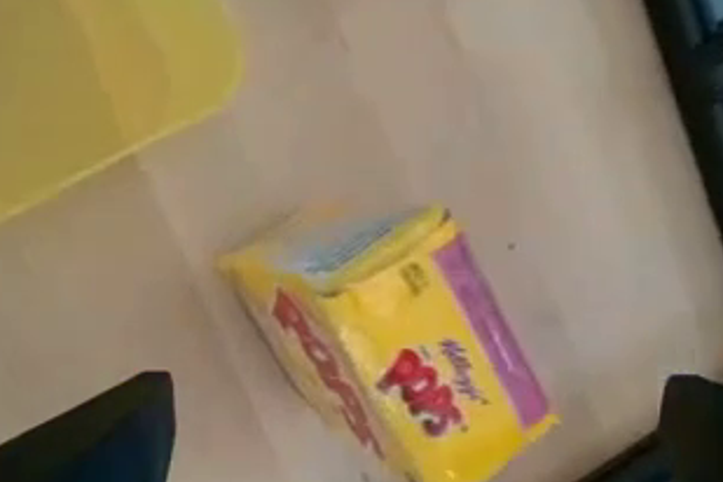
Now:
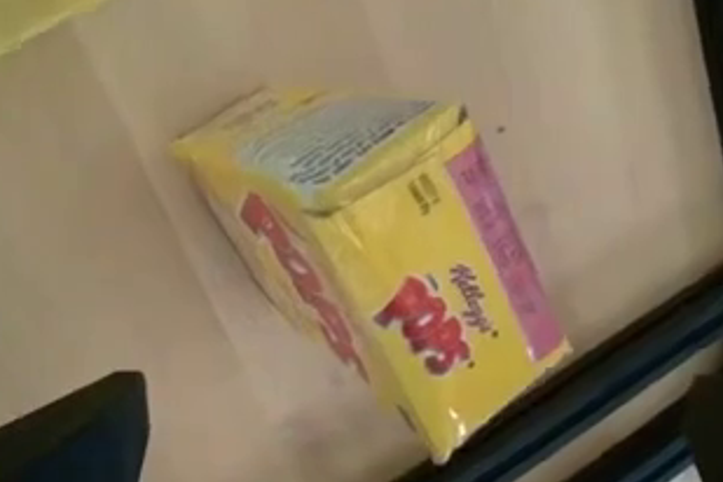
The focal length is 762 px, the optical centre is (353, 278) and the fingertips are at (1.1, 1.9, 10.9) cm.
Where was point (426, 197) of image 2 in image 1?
[416, 281]
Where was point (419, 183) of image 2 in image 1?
[410, 269]
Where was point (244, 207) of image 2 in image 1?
[275, 304]
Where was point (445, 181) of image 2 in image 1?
[432, 267]
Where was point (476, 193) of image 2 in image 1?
[460, 277]
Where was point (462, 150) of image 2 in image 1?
[446, 243]
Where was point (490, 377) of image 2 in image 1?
[484, 443]
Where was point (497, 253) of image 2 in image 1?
[481, 329]
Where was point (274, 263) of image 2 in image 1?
[301, 354]
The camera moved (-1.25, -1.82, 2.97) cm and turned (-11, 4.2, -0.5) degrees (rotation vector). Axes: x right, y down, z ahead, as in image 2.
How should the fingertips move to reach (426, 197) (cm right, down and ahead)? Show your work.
Same point in image 1: (416, 281)
Lens distortion: small
With the camera's turn undone = (416, 281) rotated by (11, -4.2, 0.5) degrees = (361, 133)
Shift in x = 361 - 426 = -65 px
Pixels from centre = 361 - 353 = 8 px
Depth = (focal length * move right - pixels from centre * move ahead) / shift = (762 * (-1.25) - 8 * 2.97) / (-65) = (-952.5 - 23.76) / (-65) = -976.26 / (-65) = 15.0 cm
Right of the camera = (x - centre x) * depth / focal length = (426 - 353) * 15.0 / 762 = 1.4 cm
Down from the camera = (y - centre y) * depth / focal length = (197 - 278) * 15.0 / 762 = -1.6 cm
Offset = (right, down, depth) - fingertips = (1.4, -1.6, 15.0) - (1.1, 1.9, 10.9) = (0.3, -3.5, 4.1) cm
Between the fingers? no
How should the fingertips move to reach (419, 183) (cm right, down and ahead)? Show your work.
Same point in image 1: (410, 269)
Lens distortion: small
With the camera's turn undone = (410, 269) rotated by (11, -4.2, 0.5) degrees = (355, 121)
Shift in x = 355 - 419 = -64 px
Pixels from centre = 355 - 353 = 2 px
Depth = (focal length * move right - pixels from centre * move ahead) / shift = (762 * (-1.25) - 2 * 2.97) / (-64) = (-952.5 - 5.94) / (-64) = -958.44 / (-64) = 15.0 cm
Right of the camera = (x - centre x) * depth / focal length = (419 - 353) * 15.0 / 762 = 1.3 cm
Down from the camera = (y - centre y) * depth / focal length = (183 - 278) * 15.0 / 762 = -1.9 cm
Offset = (right, down, depth) - fingertips = (1.3, -1.9, 15.0) - (1.1, 1.9, 10.9) = (0.2, -3.8, 4.1) cm
Between the fingers? no
